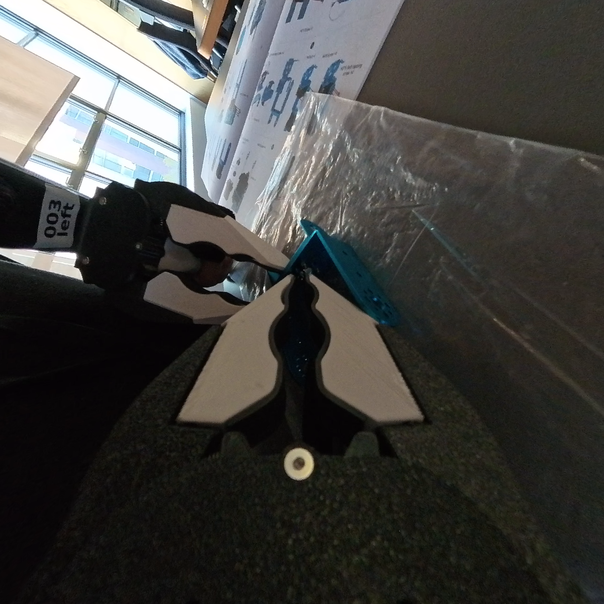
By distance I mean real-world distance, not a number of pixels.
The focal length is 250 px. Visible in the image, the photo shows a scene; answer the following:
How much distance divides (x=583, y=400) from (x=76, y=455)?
9.85 inches

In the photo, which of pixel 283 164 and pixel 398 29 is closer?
pixel 398 29

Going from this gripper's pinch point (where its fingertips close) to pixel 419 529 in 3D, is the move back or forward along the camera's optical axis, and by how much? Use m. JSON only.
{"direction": "back", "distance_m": 0.109}

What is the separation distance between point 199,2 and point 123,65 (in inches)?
148.83

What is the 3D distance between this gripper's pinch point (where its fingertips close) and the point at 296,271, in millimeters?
5

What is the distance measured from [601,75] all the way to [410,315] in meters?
0.094

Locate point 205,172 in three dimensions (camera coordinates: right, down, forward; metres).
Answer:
(-0.173, -0.234, 0.457)

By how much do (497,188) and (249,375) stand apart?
112 millimetres

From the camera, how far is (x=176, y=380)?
74 millimetres

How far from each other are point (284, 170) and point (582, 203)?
20.0 centimetres

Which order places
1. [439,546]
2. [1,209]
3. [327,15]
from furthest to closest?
[327,15] > [1,209] > [439,546]

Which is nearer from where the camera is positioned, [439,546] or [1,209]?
[439,546]

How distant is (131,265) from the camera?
0.569ft

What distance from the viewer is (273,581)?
38mm

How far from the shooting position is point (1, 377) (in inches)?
6.23

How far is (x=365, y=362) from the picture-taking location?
80mm

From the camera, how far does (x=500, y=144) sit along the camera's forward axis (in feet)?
0.317

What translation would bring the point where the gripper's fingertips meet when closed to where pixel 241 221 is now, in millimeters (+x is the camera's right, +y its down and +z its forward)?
(-67, -76, 134)

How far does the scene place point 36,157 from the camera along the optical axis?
6.747 ft

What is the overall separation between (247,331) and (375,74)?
0.577 feet

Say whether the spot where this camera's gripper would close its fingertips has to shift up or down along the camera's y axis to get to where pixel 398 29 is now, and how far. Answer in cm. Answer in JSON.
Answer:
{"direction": "up", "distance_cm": 14.3}

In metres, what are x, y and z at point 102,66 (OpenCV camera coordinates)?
(-2.600, -3.072, 3.306)

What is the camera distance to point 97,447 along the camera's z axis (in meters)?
0.170

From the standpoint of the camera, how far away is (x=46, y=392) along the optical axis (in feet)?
0.559

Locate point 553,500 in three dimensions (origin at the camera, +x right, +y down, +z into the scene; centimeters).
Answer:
(7.1, 5.6, 7.2)

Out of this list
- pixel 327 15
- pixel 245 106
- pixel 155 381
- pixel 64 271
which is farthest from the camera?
pixel 64 271

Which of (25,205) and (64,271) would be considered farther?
(64,271)
